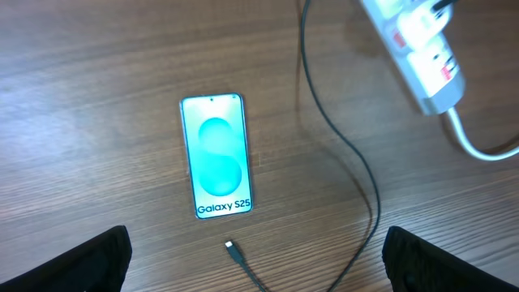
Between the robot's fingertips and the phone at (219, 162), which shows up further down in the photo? the robot's fingertips
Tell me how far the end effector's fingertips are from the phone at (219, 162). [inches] ~8.7 inches
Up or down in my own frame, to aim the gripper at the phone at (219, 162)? down
